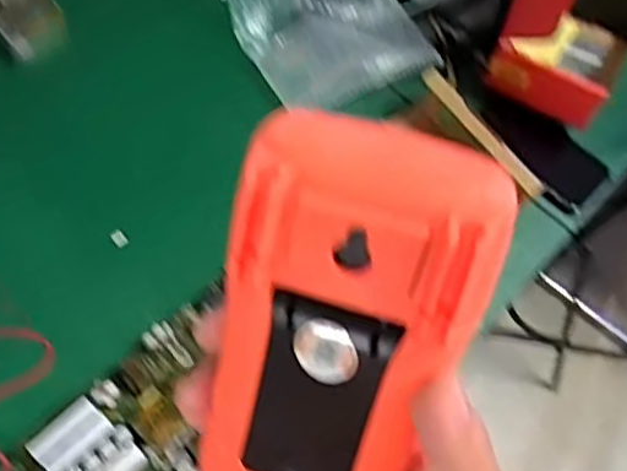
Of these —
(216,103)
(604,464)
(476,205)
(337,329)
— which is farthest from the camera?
(604,464)

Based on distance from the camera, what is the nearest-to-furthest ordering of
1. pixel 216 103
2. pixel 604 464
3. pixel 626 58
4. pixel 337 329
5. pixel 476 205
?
pixel 476 205 < pixel 337 329 < pixel 216 103 < pixel 626 58 < pixel 604 464

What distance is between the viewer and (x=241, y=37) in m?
0.89

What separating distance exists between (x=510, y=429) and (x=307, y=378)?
58.78 inches

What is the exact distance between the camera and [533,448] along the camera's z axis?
161.5cm

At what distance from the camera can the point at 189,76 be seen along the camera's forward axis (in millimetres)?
853

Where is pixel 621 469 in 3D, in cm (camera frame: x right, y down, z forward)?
(66.1, 50.8, 161.8)

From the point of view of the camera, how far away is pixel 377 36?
89.5 cm

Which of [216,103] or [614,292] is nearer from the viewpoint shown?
[216,103]

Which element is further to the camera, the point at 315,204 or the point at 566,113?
the point at 566,113

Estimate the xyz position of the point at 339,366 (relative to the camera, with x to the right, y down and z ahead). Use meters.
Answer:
(0.008, 0.043, 0.236)

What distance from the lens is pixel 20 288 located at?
0.70 metres

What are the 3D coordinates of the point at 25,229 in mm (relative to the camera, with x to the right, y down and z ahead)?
(-300, -6, 725)

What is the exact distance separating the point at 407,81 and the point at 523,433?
0.99 meters

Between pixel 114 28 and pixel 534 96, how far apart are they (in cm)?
49.7

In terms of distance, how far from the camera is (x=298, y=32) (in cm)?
89.2

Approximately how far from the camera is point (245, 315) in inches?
9.48

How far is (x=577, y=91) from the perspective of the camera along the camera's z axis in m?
0.85

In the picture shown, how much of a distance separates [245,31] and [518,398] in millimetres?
1069

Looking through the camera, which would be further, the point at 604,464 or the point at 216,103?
the point at 604,464

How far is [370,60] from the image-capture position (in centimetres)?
87.6

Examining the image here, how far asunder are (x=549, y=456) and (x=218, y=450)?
1.49m

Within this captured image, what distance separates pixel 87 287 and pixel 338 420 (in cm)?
52.9
